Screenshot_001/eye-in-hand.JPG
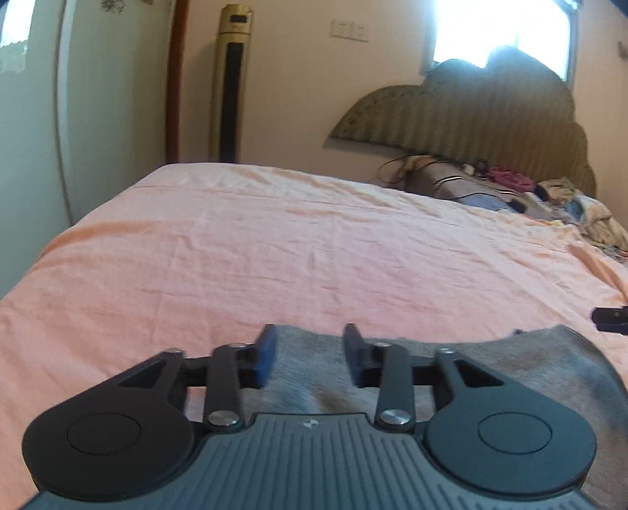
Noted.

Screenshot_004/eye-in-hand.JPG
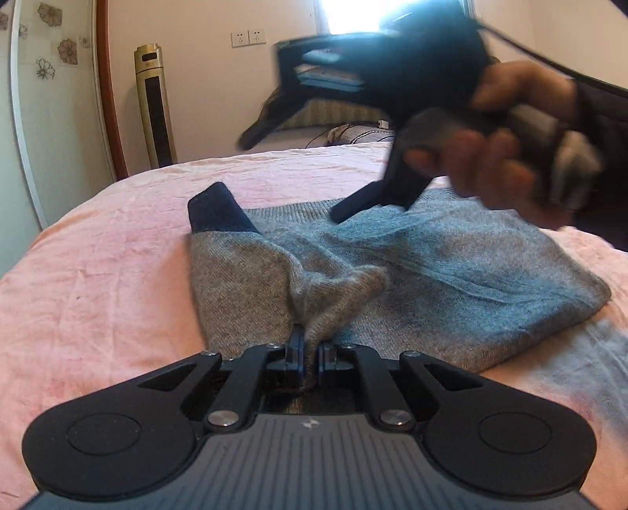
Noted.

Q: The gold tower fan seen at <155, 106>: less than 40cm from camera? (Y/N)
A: N
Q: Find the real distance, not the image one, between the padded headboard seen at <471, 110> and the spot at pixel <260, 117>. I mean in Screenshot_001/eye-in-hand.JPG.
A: 101.8cm
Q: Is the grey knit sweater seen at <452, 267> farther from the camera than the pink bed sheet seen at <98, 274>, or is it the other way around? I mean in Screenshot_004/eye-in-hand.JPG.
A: The pink bed sheet
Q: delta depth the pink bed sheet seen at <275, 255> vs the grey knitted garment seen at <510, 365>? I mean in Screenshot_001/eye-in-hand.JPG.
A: 10.5cm
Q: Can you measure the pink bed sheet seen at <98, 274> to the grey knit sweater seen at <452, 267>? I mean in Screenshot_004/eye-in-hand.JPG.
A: 33.8cm
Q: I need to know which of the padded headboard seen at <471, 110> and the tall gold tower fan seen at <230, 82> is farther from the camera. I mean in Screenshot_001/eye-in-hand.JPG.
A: The padded headboard
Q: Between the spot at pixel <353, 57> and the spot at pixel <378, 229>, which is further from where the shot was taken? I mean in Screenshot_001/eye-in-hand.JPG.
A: The spot at pixel <353, 57>
